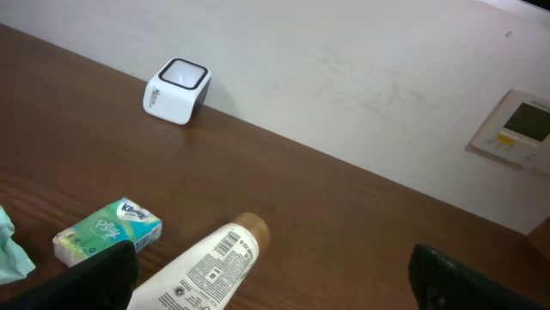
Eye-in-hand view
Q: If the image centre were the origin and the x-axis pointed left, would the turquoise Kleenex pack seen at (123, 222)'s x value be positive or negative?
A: positive
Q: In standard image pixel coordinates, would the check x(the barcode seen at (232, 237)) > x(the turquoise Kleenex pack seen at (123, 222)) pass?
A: yes
